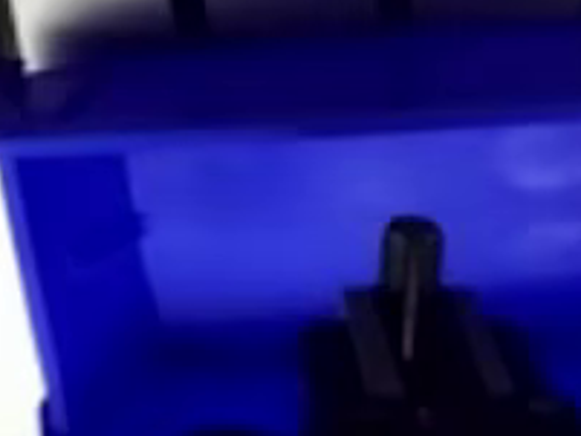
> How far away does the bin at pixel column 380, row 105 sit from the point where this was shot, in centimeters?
approx. 20.7 centimeters
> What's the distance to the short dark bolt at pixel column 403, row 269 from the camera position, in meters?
approx. 0.172 meters
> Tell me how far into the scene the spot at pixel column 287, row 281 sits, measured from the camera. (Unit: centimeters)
approx. 29.4 centimeters
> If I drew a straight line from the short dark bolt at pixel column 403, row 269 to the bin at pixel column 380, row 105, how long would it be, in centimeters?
approx. 4.5 centimeters
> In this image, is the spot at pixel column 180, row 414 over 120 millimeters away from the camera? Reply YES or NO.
YES
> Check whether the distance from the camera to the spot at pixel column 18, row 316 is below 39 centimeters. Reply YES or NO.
YES
